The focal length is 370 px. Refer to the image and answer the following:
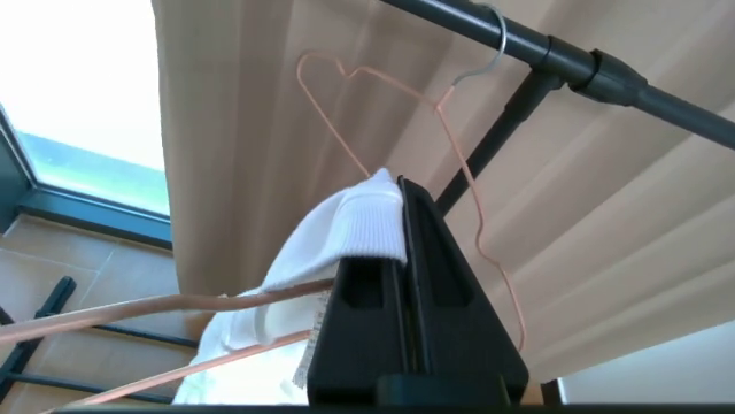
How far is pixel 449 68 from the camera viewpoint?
0.506 meters

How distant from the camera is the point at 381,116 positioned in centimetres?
61.3

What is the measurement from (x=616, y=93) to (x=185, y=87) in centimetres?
61.7

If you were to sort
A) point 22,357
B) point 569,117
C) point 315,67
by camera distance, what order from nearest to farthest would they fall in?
point 569,117
point 315,67
point 22,357

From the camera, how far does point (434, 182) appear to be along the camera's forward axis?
66.9cm

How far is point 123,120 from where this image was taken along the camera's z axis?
108.7cm

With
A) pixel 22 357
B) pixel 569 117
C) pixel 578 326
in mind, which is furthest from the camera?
pixel 22 357

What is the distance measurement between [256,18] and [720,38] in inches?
20.86

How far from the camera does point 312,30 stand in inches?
20.30

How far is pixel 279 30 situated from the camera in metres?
0.526

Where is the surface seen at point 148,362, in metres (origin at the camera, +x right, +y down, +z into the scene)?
(-0.625, 0.455, 1.063)

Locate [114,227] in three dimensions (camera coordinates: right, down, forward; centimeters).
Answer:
(-84.2, 7.0, 123.6)

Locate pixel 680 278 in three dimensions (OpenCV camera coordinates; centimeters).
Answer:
(49.9, 11.4, 57.2)

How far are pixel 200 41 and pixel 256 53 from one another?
0.089 metres

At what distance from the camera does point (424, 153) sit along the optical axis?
63.3 centimetres

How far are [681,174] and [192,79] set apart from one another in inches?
27.79

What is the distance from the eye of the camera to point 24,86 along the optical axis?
1.026 meters

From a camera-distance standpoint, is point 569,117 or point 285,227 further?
point 285,227

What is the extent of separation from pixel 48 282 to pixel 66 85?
0.594 meters

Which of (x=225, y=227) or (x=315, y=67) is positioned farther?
(x=225, y=227)

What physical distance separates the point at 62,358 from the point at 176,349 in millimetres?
284

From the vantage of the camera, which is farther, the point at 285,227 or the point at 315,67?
the point at 285,227

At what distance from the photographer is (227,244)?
3.290 feet
